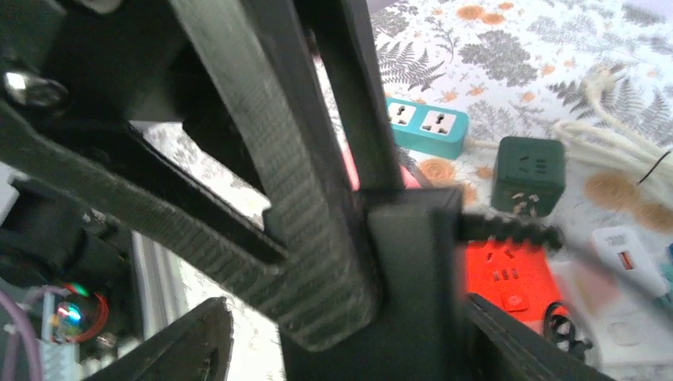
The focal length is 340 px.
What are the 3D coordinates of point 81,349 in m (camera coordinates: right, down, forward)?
(-0.273, 0.166, 0.358)

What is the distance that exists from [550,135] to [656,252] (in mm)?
155

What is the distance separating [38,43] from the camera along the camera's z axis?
52 millimetres

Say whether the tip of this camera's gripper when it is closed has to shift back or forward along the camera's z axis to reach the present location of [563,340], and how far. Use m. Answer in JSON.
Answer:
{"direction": "forward", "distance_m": 0.129}

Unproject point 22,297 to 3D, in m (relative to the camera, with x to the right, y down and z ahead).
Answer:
(-0.391, 0.129, 0.419)

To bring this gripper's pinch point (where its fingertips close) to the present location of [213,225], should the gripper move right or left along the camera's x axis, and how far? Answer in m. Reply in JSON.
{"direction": "left", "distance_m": 0.023}

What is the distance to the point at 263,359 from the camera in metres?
0.325

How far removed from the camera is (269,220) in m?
0.055

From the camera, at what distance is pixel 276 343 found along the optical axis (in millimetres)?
332

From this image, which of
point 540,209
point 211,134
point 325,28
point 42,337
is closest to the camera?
point 325,28

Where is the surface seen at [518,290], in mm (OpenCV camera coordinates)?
(121, 65, 227)

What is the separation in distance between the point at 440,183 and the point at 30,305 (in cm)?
51.2

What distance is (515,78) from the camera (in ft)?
1.486

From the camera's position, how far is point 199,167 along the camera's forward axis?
1.610 ft

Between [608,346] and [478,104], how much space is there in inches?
11.80

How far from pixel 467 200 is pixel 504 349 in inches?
12.60

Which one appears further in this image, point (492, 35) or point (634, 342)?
point (492, 35)

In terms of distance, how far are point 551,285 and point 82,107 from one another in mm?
260

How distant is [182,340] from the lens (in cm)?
6.9

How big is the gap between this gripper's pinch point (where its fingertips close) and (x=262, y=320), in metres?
0.281

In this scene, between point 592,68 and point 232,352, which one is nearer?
point 232,352

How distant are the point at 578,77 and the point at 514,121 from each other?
0.111m

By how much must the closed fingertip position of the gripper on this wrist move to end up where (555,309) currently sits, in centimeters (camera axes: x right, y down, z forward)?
(13.8, 4.0, 12.2)

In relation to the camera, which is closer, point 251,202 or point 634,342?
point 634,342

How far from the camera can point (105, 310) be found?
1.223 ft

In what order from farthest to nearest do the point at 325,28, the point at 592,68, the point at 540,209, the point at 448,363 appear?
the point at 592,68, the point at 540,209, the point at 325,28, the point at 448,363

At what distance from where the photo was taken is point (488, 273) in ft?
0.780
